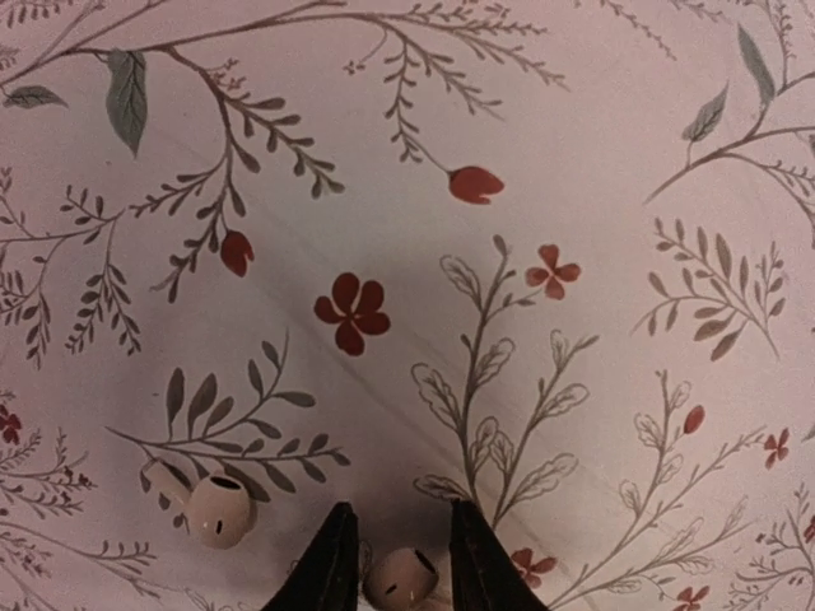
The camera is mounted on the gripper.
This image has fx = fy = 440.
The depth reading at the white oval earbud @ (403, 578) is 9 cm.
